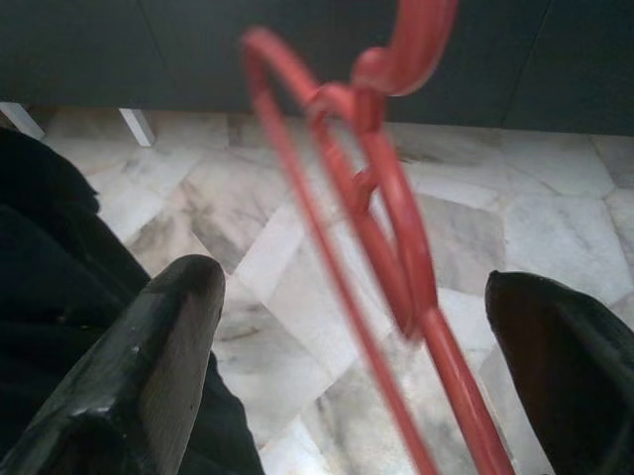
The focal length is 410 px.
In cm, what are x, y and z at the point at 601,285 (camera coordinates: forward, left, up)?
(91.3, -63.8, -11.1)

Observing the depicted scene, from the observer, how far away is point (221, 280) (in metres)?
0.10

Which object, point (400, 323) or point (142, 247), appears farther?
point (142, 247)

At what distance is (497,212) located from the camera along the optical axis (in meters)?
1.05

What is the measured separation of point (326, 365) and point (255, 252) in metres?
0.34

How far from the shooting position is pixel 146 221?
1099mm

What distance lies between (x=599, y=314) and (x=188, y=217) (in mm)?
1108

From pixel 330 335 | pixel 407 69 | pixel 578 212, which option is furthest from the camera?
pixel 578 212

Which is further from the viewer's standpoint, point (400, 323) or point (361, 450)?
point (361, 450)

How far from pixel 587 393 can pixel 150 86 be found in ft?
3.60

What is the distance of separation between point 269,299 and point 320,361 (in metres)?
0.19

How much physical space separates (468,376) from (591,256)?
3.404ft

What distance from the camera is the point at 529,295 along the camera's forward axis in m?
0.08

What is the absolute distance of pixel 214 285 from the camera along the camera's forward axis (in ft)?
0.31

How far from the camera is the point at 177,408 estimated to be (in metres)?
0.07

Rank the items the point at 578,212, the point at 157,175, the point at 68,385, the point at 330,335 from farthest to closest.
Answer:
1. the point at 157,175
2. the point at 578,212
3. the point at 330,335
4. the point at 68,385

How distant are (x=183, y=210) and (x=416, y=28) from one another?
43.29 inches

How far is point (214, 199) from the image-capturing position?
1.13 metres

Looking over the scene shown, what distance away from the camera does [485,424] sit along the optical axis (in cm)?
10.7

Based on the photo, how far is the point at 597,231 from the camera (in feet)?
3.26

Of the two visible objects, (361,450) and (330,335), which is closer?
(361,450)

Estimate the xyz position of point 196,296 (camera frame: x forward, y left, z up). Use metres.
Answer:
(0.080, 0.025, -0.012)

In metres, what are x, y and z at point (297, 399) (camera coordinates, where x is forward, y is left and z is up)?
(0.825, 0.049, -0.333)
